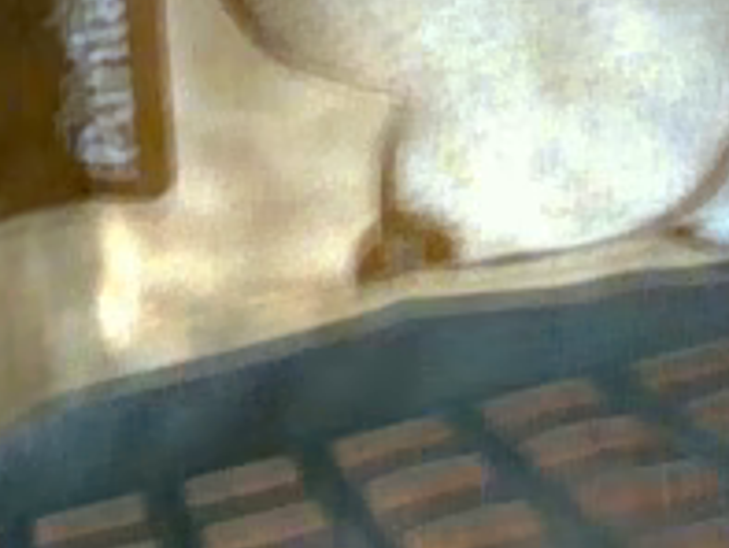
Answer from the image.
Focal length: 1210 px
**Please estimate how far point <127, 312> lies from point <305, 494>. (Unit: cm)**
5.7

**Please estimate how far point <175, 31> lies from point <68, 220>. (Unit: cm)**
4.6

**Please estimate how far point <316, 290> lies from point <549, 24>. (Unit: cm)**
7.5

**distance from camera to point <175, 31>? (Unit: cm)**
25.3

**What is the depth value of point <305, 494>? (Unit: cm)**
26.0

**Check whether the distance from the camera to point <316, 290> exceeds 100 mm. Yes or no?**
yes

